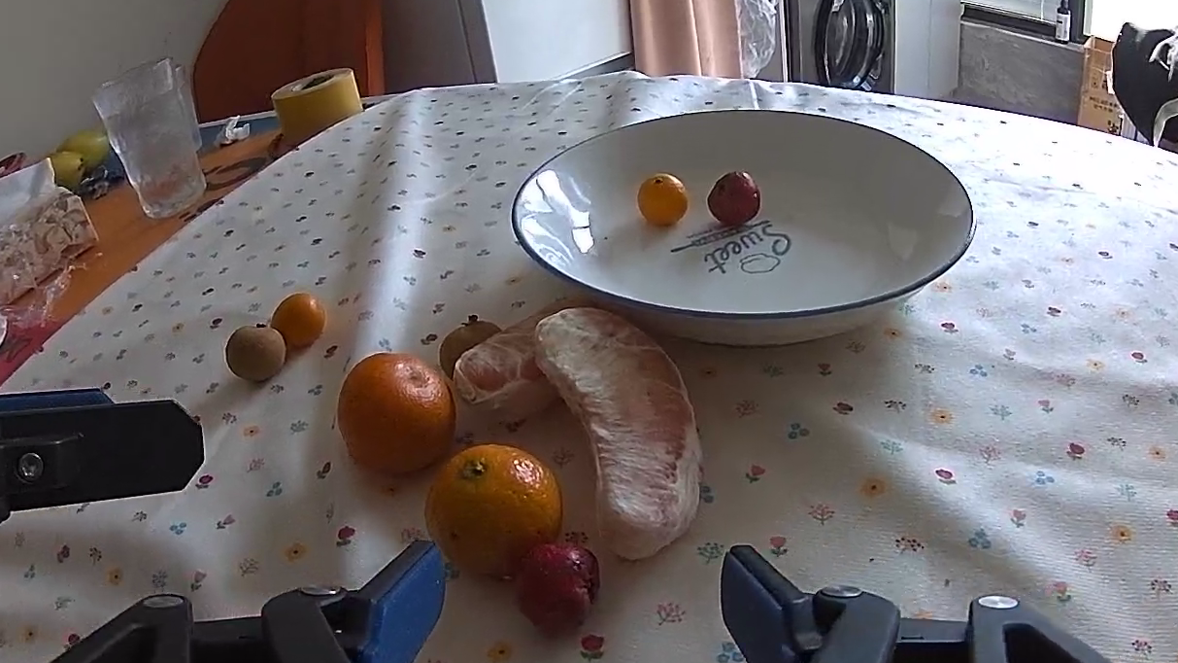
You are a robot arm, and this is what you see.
If the flowered cloth at <1046, 471> stays put, which way does the brown fruit at <256, 351> go to reach it, right or left?
right

To reach where the flowered cloth at <1046, 471> sits, must the brown fruit at <256, 351> move closer to the camera or farther from the camera?
closer

depth check: moving the small red fruit at <557, 584> to the brown fruit at <256, 351>, does it go closer to the camera or farther from it?
farther

For grasp planning: is the width of the small red fruit at <557, 584> less than 5 centimeters? Write 1 for yes and 0 for no.
1

Looking at the picture, is the brown fruit at <256, 351> down or up from the small red fruit at <557, 584>? Just say which.
up

With the flowered cloth at <1046, 471> as reference, answer right or left: where is the pomelo segment in the image?
left

Toward the pomelo segment, does the small red fruit at <557, 584> need to move up or down in the image?
up

